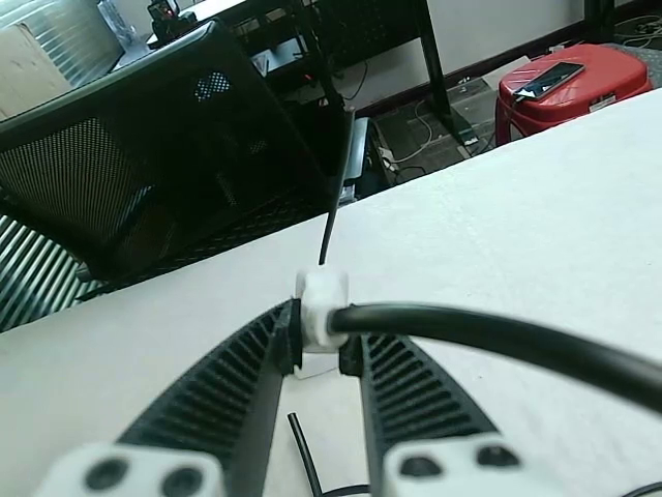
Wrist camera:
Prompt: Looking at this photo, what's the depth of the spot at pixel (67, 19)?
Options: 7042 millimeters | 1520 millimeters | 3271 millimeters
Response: 1520 millimeters

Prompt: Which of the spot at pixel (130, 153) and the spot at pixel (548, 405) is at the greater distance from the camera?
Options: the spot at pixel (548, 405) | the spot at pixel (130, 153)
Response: the spot at pixel (130, 153)

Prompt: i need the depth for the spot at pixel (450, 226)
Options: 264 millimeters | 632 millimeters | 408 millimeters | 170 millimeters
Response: 408 millimeters

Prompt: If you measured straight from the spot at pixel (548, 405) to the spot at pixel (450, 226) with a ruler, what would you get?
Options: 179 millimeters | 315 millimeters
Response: 179 millimeters

